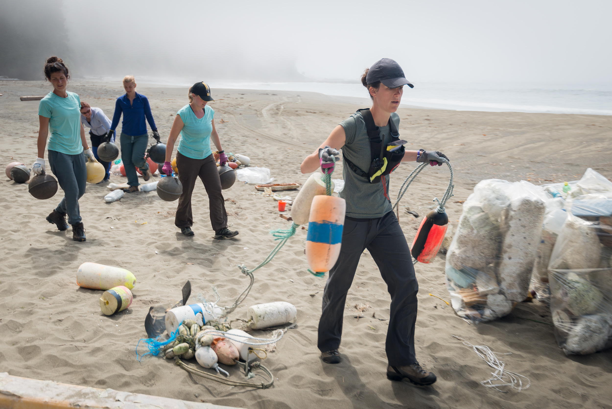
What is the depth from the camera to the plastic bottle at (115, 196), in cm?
660.9
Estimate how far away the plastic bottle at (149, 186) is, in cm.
717.2
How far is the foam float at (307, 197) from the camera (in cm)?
248.6
